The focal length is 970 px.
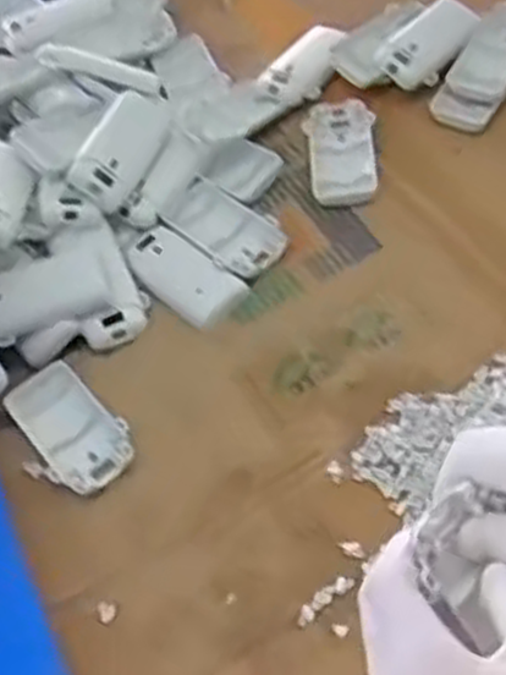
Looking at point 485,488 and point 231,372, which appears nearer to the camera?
point 485,488

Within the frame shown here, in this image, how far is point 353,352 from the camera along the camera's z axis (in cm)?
60.6

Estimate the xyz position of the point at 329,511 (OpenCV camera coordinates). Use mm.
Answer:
(44, 99, 555)

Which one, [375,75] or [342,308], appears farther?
[375,75]

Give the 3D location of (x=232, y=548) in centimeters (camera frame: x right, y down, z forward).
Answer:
(-1.1, 11.9, 55.6)

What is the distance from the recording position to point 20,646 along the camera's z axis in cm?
52.6

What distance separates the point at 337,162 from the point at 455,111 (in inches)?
3.72

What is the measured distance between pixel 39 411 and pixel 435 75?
0.362m

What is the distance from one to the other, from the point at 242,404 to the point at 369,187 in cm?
17.9

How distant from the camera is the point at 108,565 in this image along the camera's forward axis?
1.832 feet

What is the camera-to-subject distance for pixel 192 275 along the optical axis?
0.650 metres

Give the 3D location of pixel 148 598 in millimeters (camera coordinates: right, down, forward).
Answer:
(-56, 143, 546)

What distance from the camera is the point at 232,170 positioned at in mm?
689

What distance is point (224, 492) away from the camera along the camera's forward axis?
0.574 metres

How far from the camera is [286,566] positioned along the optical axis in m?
0.543

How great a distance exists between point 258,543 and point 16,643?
0.447 feet

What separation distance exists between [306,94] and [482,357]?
257 millimetres

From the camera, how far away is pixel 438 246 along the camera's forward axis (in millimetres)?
636

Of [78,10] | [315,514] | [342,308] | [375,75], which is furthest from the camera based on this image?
[78,10]

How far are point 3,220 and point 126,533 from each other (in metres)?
0.210

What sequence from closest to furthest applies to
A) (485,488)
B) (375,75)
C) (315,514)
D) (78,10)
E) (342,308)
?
(485,488) < (315,514) < (342,308) < (375,75) < (78,10)

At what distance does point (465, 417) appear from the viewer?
1.844ft

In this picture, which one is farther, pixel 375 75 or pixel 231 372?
pixel 375 75
